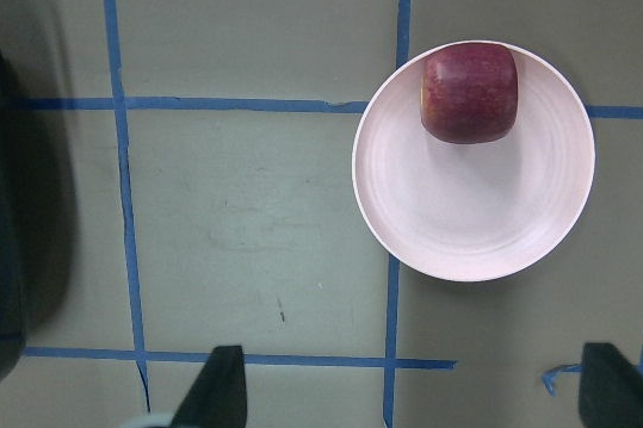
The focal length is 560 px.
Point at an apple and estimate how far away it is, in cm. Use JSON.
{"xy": [469, 93], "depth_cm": 38.7}
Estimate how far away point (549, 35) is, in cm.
45.3
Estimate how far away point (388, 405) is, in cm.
54.1
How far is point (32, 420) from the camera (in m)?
0.554
